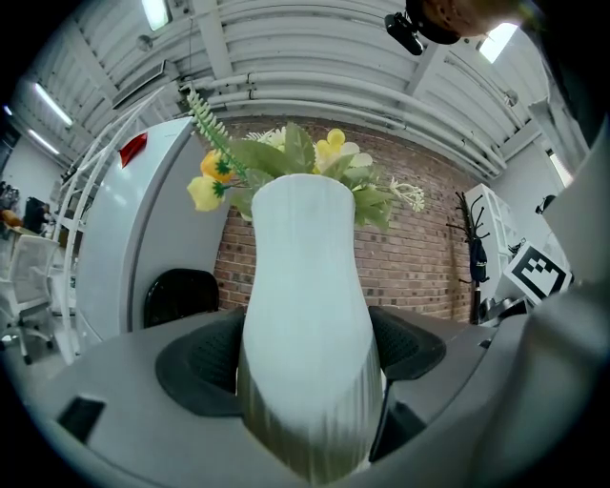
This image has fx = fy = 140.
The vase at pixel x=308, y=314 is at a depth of 2.2 in.
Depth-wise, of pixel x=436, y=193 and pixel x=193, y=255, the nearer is pixel x=193, y=255.
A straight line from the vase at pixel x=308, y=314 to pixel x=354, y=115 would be 79.0 in long.
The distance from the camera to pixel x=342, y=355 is 2.1 in.
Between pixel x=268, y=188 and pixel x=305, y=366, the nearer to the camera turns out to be pixel x=305, y=366.
